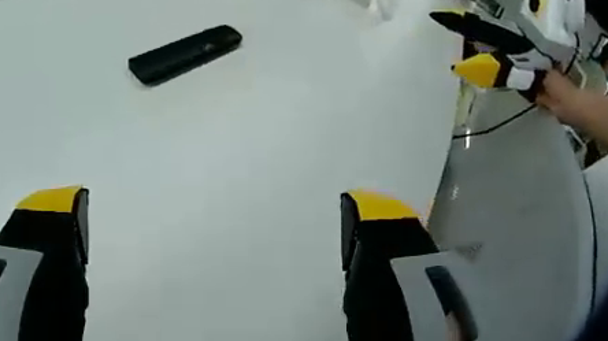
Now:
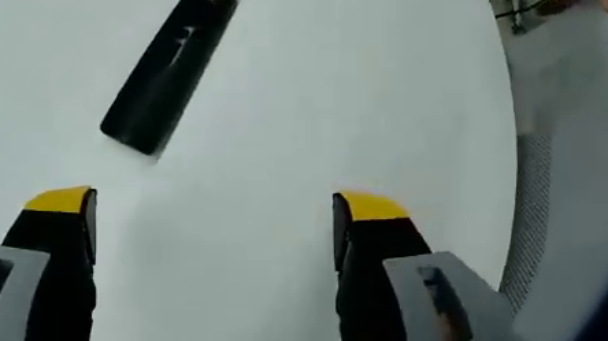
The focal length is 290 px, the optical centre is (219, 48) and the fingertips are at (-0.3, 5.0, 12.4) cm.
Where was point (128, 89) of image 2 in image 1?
[157, 51]
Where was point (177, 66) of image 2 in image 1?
[193, 57]
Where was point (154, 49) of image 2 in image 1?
[184, 41]
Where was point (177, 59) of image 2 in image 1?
[196, 54]
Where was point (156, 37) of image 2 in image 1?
[190, 37]
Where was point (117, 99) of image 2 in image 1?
[148, 52]
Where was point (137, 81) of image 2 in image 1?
[166, 51]
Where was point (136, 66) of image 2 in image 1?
[170, 43]
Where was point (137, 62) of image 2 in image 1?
[173, 41]
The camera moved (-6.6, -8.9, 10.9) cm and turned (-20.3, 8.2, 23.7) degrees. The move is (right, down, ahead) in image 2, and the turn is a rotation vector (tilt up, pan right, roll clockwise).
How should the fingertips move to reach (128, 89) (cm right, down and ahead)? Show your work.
Same point in image 1: (157, 51)
Lens distortion: small
With the camera's turn undone = (157, 51) rotated by (20.3, -8.2, -23.7) degrees = (94, -18)
Shift in y = -18 - 89 = -107 px
Pixels from centre = -18 - 48 = -66 px
Depth = (focal length * move down - pixels from centre * move ahead) / shift = (290 * (-8.9) - (-66) * 10.9) / (-107) = (-2581 - (-719.4)) / (-107) = -1861.6 / (-107) = 17.4 cm
Right of the camera ≈ -5.7 cm
Down from the camera ≈ 2.6 cm
From the fingertips = (right, down, depth) - fingertips = (-5.7, 2.6, 17.4) - (-0.3, 5.0, 12.4) = (-5.4, -2.4, 5.0) cm
Between the fingers? no
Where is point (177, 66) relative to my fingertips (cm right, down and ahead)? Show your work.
Same point in image 1: (193, 57)
Lens distortion: small
With the camera's turn undone = (193, 57) rotated by (20.3, -8.2, -23.7) degrees = (133, -27)
Shift in y = -27 - 66 = -93 px
Pixels from centre = -27 - 48 = -75 px
Depth = (focal length * move down - pixels from centre * move ahead) / shift = (290 * (-8.9) - (-75) * 10.9) / (-93) = (-2581 - (-817.5)) / (-93) = -1763.5 / (-93) = 19.0 cm
Right of the camera = (x - centre x) * depth / focal length = (177 - 219) * 19.0 / 290 = -2.8 cm
Down from the camera = (y - centre y) * depth / focal length = (66 - 48) * 19.0 / 290 = 1.2 cm
From the fingertips = (right, down, depth) - fingertips = (-2.8, 1.2, 19.0) - (-0.3, 5.0, 12.4) = (-2.5, -3.8, 6.6) cm
Between the fingers? no
